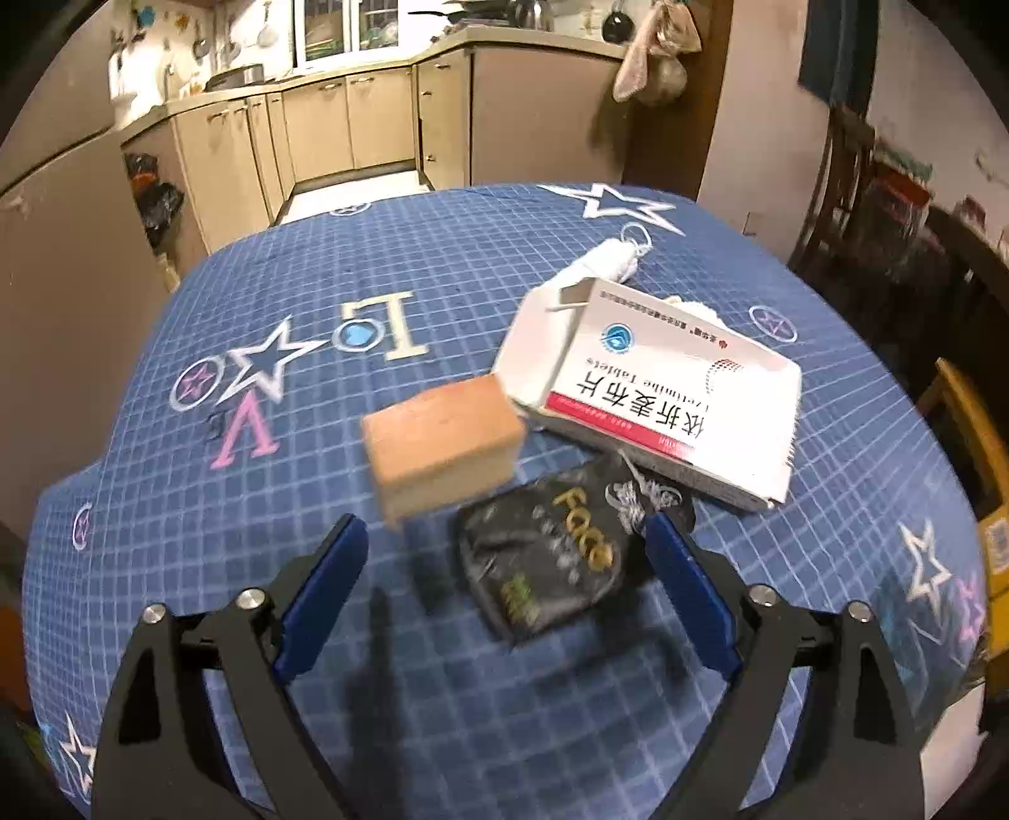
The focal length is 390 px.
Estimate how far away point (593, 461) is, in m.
0.130
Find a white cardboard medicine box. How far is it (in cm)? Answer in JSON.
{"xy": [656, 404], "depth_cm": 14.2}
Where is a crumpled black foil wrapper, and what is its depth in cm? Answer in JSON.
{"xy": [549, 562], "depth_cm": 11.0}
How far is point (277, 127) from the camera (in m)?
1.356
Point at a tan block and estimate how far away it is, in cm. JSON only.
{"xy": [445, 439], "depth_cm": 11.8}
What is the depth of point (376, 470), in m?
0.113
